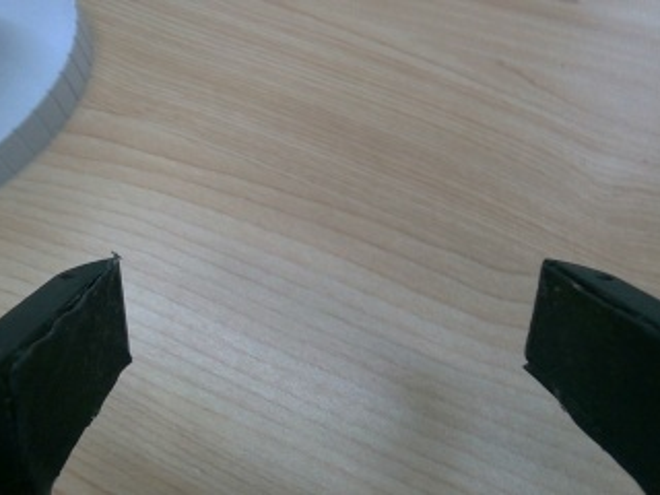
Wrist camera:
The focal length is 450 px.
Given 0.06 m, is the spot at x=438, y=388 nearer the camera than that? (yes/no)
no

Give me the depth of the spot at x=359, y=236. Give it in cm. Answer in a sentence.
In this image, the depth of the spot at x=359, y=236 is roughly 15.6 cm.

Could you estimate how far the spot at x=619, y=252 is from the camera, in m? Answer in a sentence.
From where the picture was taken, the spot at x=619, y=252 is about 0.162 m away.

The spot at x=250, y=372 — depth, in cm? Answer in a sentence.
Relative to the camera, the spot at x=250, y=372 sits at a depth of 13.2 cm.

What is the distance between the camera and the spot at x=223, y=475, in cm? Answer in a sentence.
The estimated depth of the spot at x=223, y=475 from the camera is 11.8 cm.

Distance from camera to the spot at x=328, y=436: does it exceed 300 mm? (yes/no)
no

